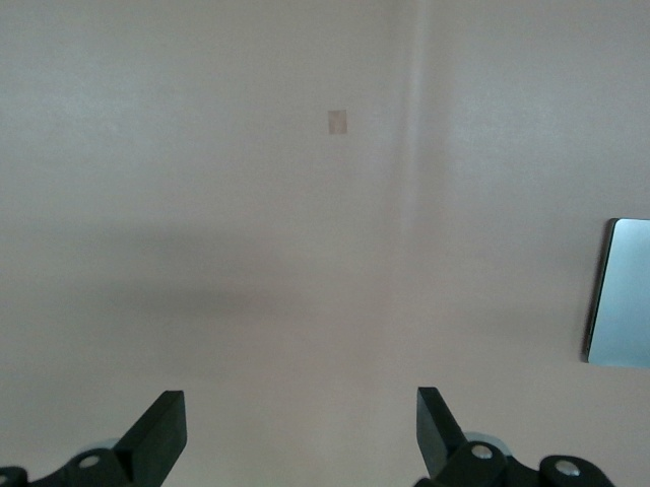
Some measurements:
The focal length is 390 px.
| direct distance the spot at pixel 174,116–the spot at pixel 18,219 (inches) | 10.3 |
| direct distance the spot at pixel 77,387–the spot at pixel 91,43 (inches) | 18.9 |
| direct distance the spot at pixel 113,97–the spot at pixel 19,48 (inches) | 4.9 |
